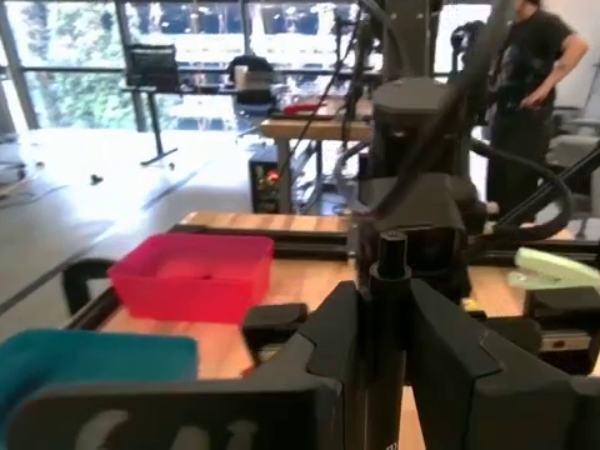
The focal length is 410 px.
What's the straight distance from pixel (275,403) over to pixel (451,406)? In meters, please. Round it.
Best guess: 0.04 meters.

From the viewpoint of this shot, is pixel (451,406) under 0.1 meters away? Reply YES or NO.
YES

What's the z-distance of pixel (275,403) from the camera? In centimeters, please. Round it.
It's about 4 centimeters away.

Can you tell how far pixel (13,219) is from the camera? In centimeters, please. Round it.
Close to 289 centimeters.

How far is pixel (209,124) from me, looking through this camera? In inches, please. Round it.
Roughly 157 inches.

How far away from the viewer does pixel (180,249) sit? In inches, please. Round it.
I'd estimate 25 inches.

